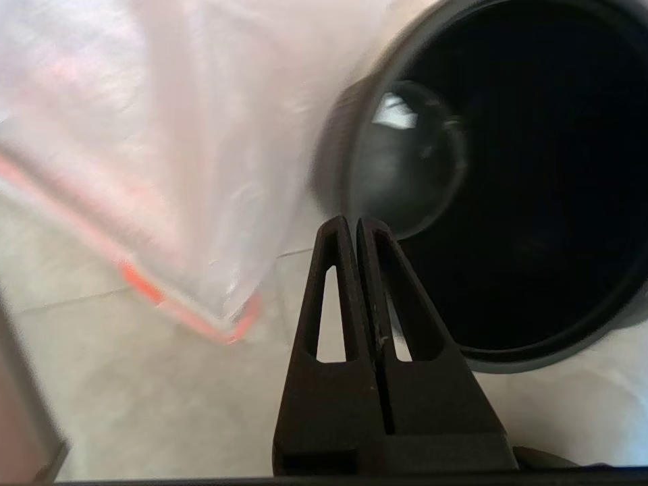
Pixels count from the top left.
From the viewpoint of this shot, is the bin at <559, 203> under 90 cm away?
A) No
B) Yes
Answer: B
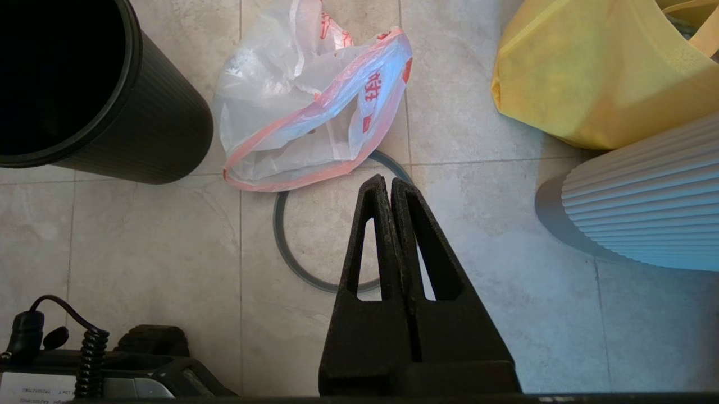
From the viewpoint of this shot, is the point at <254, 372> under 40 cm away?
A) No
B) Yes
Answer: A
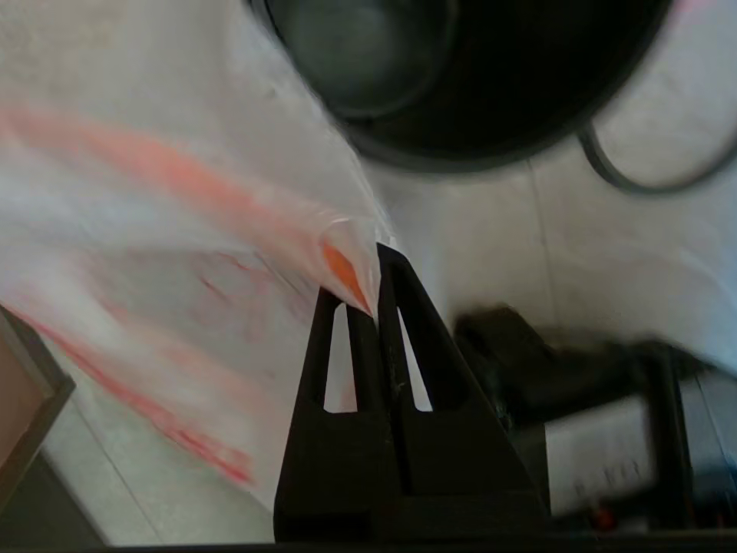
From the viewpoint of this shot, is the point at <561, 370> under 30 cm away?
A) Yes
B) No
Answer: B
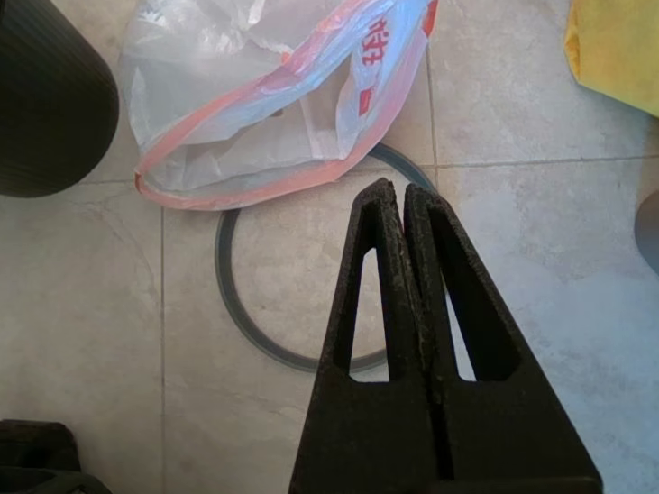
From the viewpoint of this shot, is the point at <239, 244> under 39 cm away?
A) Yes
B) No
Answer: B
